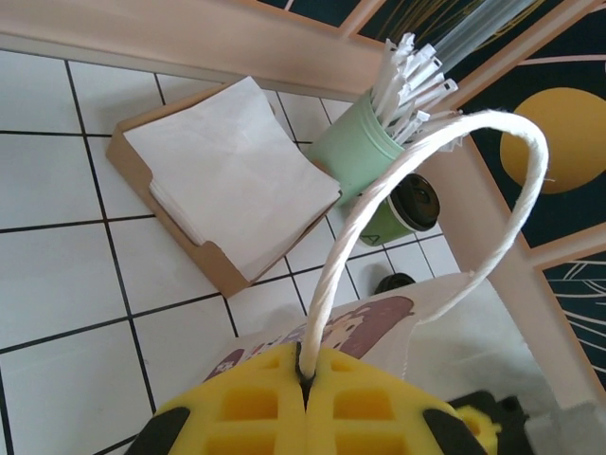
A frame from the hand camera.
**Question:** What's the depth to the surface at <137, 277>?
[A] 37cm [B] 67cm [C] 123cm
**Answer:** A

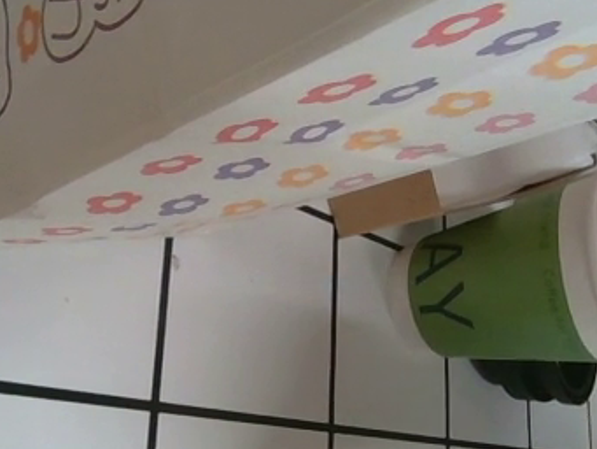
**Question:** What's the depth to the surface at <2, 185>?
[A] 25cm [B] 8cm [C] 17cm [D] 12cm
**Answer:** C

